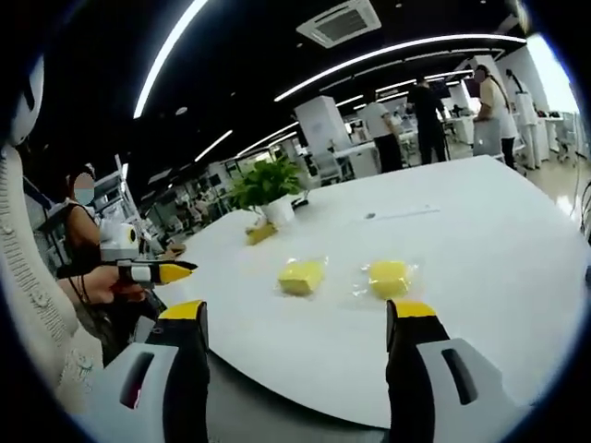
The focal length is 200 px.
what's the gap in depth from the surface at [297, 384] to the surface at [369, 204]
Report lengths in mm.
Answer: 550
Which is the more faraway one, the surface at [335, 57] or the surface at [376, 70]?
Answer: surface at [376, 70]
Give me the depth of the surface at [400, 276]. Report lengths in mm.
Answer: 307
Please report the distance between the lens and the surface at [270, 251]. Report lengths in mm.
Answer: 727
How far is the surface at [335, 57] away from the surface at [369, 204]? Report lengths in mm.
Answer: 3811
